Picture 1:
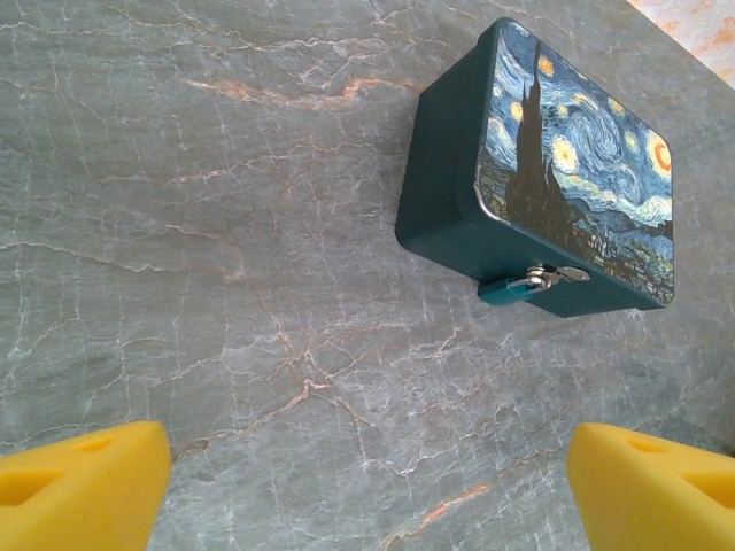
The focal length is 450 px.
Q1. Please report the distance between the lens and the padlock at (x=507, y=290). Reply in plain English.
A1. Close to 28.6 cm.

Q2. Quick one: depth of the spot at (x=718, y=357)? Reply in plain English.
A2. It's about 45.4 cm away.

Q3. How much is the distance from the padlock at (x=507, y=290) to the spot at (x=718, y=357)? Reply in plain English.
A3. It's about 32.6 cm.

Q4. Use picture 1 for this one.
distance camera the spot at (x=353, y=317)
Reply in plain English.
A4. Estimated at 25.2 cm.

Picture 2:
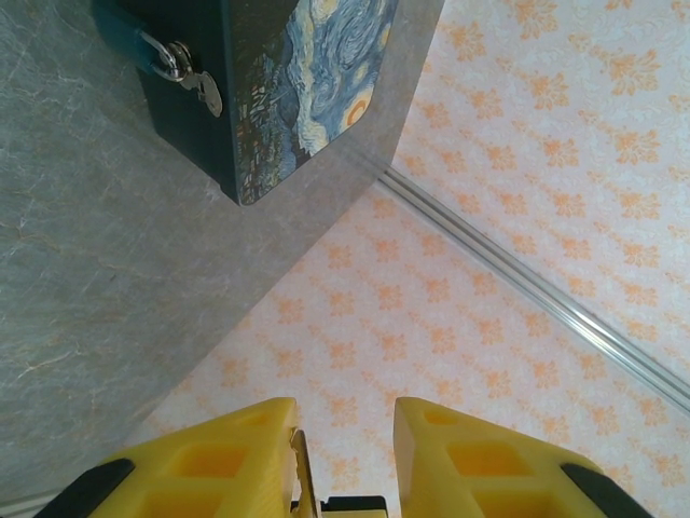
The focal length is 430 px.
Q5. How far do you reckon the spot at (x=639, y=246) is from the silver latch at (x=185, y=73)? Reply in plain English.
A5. Somewhere around 66.5 cm.

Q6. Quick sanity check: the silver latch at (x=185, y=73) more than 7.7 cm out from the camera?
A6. Yep

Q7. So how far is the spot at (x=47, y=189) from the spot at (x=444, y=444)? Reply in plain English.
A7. It comes to 24.3 cm.

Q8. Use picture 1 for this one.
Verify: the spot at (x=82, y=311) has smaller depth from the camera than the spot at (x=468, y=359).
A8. Yep

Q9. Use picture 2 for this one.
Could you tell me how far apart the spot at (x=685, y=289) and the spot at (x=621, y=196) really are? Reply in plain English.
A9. Around 18.1 cm, point to point.

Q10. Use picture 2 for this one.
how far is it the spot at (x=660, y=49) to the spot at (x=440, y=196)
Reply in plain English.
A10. About 44.2 cm, straight-line.

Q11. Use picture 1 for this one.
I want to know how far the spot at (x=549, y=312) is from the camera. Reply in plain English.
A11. The depth is 33.6 cm.

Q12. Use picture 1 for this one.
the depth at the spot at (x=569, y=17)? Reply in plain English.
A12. It's about 43.7 cm away.

